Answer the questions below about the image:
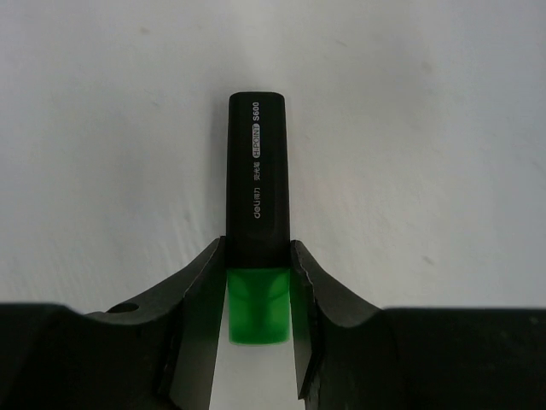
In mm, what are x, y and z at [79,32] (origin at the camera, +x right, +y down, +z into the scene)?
(-90, -82, 154)

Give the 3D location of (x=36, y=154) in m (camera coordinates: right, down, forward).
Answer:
(-0.114, -0.027, 0.159)

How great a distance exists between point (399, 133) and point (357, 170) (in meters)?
0.027

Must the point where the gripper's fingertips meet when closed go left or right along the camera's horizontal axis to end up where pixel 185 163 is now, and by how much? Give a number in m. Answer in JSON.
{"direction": "left", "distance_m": 0.036}

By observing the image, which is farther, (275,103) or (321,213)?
(321,213)

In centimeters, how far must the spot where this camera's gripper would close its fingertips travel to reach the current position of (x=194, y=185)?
4.5

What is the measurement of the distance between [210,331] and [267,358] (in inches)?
3.29

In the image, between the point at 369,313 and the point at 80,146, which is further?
the point at 80,146

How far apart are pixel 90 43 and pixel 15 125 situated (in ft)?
0.175

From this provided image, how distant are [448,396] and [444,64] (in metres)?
0.169

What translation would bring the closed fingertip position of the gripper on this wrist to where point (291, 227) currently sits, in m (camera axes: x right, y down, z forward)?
(0.015, -0.008, 0.015)

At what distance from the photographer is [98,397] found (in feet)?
0.144

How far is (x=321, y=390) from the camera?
67 mm

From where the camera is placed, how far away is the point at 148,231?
0.164 metres

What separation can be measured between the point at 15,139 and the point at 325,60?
0.152 m

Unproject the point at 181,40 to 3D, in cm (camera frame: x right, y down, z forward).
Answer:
(-4.3, -7.9, 15.5)

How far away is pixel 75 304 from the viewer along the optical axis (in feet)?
0.547

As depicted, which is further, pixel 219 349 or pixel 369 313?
pixel 219 349

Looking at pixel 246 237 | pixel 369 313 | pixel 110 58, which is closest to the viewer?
pixel 369 313

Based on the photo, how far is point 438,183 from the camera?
6.46 inches

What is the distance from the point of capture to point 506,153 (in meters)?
0.163

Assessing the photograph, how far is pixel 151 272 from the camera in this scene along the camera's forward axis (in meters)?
0.166

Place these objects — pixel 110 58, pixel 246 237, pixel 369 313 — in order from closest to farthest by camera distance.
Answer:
1. pixel 369 313
2. pixel 246 237
3. pixel 110 58

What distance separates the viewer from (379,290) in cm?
16.9

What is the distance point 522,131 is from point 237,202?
14.4 centimetres

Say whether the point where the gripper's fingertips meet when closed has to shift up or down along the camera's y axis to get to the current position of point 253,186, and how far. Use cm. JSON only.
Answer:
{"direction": "up", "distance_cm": 2.6}

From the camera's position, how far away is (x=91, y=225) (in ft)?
0.534
